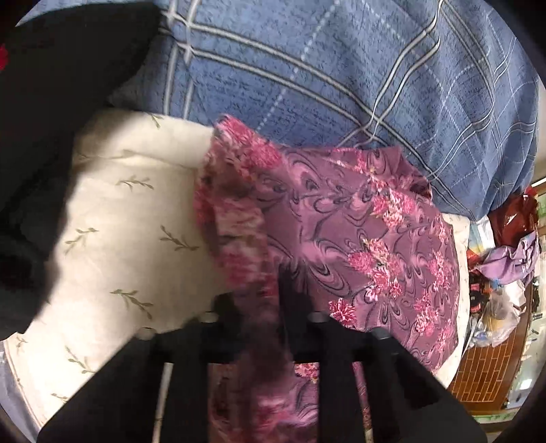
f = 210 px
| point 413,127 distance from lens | 0.17 m. |
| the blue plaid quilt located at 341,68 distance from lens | 0.12 m. |
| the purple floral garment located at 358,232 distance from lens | 0.18 m. |
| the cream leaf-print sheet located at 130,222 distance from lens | 0.12 m. |
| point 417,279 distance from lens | 0.20 m. |
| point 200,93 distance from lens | 0.13 m. |
